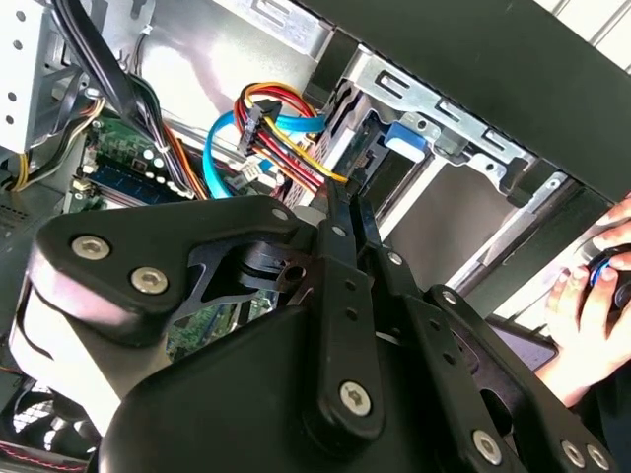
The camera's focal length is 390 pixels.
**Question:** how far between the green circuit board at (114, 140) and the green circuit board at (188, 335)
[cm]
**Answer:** 22.8 centimetres

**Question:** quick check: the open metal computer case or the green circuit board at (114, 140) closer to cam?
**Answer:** the open metal computer case

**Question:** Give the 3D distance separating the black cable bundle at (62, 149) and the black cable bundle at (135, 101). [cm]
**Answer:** 14.8 centimetres

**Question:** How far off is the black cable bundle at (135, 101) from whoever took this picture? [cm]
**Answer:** 20.5 centimetres

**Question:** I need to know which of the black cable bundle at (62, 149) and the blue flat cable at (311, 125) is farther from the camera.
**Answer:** the black cable bundle

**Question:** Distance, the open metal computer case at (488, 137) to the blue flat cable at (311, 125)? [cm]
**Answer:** 9.2 centimetres

